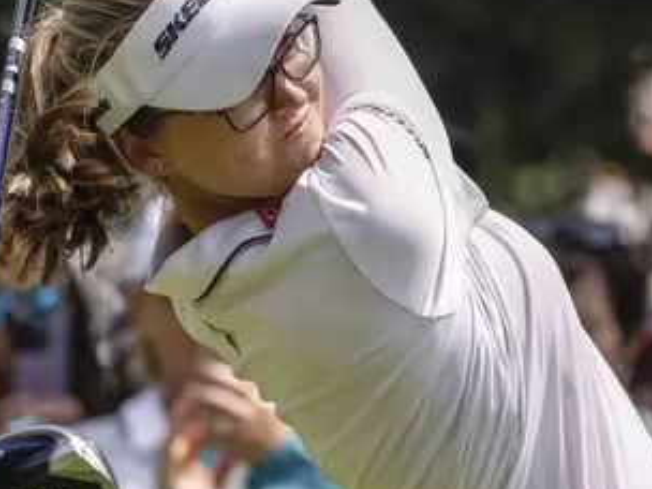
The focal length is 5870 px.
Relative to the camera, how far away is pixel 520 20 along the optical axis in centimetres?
1623

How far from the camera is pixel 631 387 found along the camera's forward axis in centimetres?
1449

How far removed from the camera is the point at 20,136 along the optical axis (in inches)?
307

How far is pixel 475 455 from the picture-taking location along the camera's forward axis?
7.58 m

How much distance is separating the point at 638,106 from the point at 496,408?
38.2ft

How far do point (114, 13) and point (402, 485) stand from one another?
0.74 meters

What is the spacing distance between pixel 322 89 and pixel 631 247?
30.2ft

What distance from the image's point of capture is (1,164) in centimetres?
735

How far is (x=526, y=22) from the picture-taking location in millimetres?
16256

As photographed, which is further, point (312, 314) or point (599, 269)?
point (599, 269)

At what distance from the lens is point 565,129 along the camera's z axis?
1845 cm

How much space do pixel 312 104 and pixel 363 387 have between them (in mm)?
366

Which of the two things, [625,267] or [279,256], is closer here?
[279,256]

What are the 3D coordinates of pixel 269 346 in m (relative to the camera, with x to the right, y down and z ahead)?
(-0.07, 0.13, 7.46)

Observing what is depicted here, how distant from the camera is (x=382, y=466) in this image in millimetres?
7684

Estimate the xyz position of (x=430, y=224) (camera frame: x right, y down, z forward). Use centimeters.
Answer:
(13, -3, 720)

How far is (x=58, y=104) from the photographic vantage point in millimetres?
7553

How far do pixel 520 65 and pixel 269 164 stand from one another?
9.52 m

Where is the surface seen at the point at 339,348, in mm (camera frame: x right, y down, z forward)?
(17, 130, 7325)

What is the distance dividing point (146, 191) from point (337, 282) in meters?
0.62
